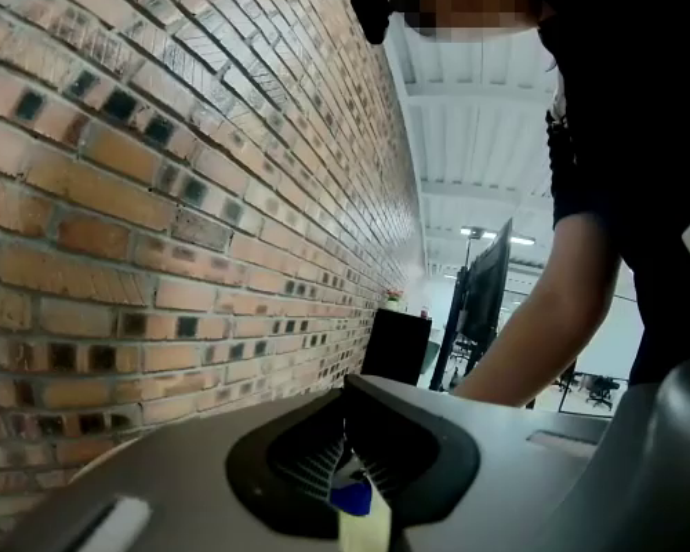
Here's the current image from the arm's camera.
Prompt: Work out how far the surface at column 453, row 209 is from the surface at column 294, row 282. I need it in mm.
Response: approx. 3669 mm

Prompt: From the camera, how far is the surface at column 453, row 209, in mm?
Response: approx. 3387 mm

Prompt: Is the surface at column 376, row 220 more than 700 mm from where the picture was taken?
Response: yes

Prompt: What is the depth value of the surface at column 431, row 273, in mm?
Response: approx. 5177 mm

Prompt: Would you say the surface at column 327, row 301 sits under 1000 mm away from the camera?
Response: yes

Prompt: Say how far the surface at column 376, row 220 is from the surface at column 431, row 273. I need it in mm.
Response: approx. 4481 mm

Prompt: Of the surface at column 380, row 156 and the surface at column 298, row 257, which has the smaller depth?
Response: the surface at column 298, row 257

